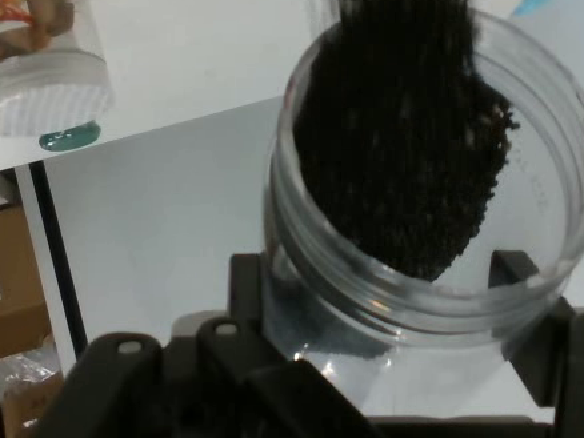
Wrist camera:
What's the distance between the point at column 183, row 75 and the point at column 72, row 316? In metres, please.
0.442 metres.
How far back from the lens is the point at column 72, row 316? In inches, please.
41.0 inches.
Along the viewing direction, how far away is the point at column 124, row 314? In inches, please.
41.2 inches.
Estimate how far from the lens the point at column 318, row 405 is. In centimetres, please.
11.3 centimetres.
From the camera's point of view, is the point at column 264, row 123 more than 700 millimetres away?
Yep.
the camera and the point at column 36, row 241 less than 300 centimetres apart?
Yep.
